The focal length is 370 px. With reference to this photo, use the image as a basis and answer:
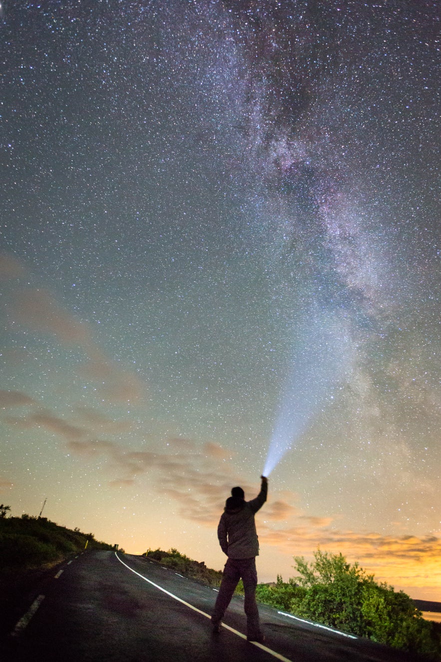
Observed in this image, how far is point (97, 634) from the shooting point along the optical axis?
481 cm

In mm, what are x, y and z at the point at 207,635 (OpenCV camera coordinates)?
(-188, 4408, 5430)

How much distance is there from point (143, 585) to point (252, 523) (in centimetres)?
790

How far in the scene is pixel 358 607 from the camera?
1045 cm

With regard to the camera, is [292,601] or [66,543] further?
[66,543]

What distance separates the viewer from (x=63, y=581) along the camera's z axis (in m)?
9.70

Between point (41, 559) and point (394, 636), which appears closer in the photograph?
point (394, 636)

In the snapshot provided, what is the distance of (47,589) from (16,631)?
432cm

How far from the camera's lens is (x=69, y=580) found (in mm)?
10078

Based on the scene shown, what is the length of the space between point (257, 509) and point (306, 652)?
1965mm

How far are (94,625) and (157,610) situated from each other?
242 cm

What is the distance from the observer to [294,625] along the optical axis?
27.8 feet

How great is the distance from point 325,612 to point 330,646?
5852 millimetres

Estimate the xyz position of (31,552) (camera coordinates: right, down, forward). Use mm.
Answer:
(-7675, 8981, 15180)

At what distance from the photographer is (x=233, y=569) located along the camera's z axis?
18.6 feet

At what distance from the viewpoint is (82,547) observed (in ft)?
131

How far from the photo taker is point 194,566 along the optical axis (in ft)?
93.4

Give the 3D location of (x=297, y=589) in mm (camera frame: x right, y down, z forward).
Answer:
(3087, 10287, 14930)

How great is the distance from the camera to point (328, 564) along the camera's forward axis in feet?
39.6

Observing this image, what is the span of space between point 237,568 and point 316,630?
4493 millimetres

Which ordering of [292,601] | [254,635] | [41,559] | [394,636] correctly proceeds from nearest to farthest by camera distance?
[254,635] → [394,636] → [292,601] → [41,559]

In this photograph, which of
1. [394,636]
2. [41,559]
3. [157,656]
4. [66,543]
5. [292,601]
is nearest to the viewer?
[157,656]

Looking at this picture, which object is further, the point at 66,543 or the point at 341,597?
the point at 66,543
